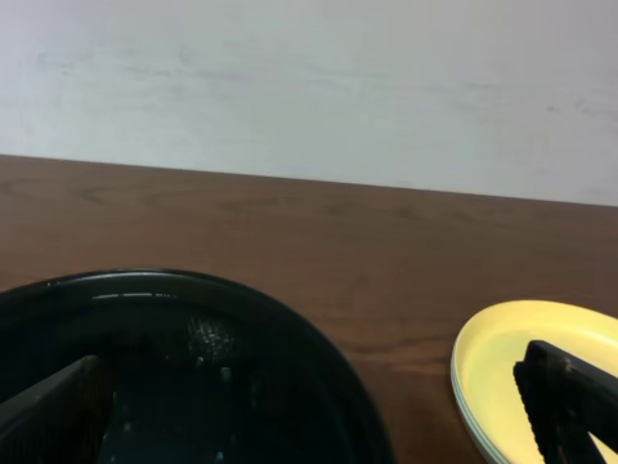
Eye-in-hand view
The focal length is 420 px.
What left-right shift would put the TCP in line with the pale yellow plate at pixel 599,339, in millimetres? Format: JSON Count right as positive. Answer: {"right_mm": 240}
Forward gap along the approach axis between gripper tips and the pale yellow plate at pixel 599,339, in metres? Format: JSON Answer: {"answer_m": 0.200}
